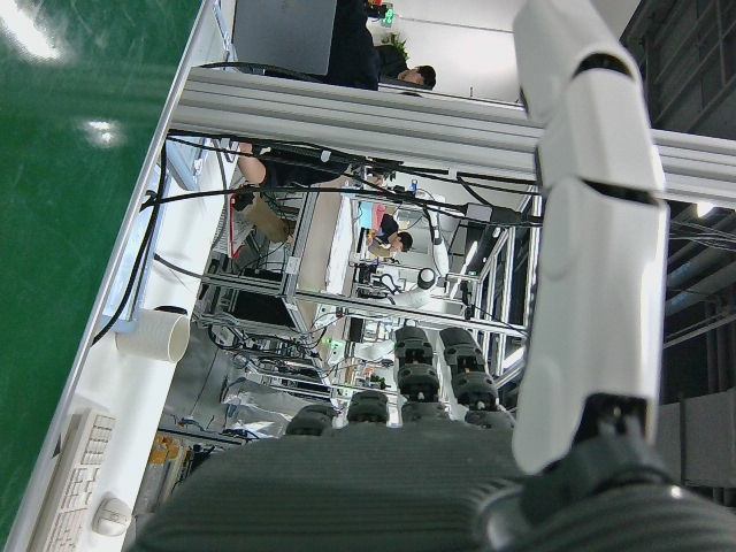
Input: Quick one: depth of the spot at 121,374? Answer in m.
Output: Roughly 0.940 m.
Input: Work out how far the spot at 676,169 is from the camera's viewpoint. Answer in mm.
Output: Roughly 504 mm.
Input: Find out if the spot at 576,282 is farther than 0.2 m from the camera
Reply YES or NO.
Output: NO.
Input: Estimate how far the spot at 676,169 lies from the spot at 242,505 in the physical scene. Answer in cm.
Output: Roughly 54.5 cm.
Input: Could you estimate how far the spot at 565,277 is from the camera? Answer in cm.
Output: Roughly 7.4 cm.
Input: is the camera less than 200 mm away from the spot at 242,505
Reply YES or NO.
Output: YES.
